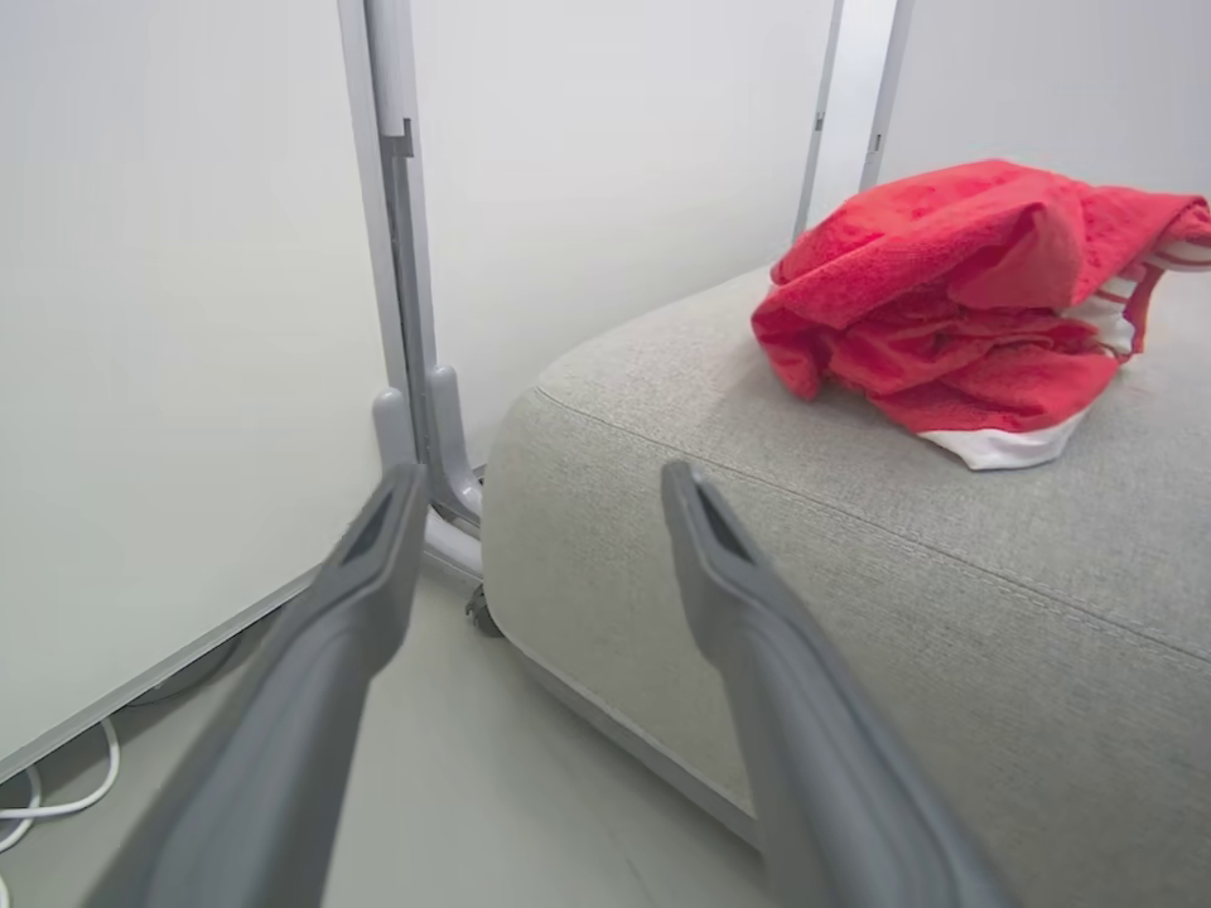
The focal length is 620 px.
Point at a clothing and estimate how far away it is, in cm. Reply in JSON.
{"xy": [955, 291], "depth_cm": 28.9}
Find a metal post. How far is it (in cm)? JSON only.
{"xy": [403, 247], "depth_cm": 63.6}
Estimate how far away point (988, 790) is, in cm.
27.3
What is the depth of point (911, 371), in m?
0.31
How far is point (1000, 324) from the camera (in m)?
0.30
